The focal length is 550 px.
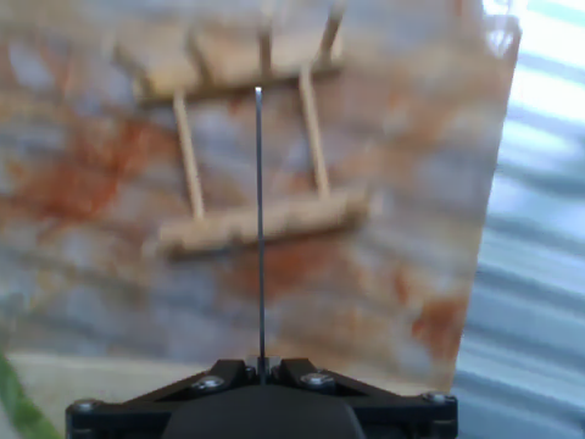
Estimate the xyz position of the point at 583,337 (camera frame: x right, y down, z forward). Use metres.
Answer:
(0.215, 0.087, 0.420)

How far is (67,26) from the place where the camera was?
0.402 m

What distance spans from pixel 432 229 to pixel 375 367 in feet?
0.363

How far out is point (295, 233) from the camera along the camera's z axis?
0.410m

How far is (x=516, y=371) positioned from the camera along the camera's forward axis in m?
0.419

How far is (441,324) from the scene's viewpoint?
0.415 metres

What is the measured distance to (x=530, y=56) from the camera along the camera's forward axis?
16.25 inches

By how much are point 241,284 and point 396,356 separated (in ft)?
0.416

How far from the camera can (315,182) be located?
0.408 m

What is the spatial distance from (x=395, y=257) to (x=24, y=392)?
0.284 m

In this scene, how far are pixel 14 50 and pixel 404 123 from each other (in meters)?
0.293

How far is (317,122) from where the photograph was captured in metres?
0.406

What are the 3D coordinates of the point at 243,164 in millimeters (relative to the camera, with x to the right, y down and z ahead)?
(-37, -41, 408)

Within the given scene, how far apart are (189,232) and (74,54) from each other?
15.7 cm

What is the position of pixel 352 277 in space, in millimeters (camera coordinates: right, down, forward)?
(45, 43, 412)

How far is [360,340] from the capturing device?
413 millimetres

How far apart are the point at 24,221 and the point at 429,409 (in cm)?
36.8

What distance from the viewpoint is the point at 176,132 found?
0.405 meters
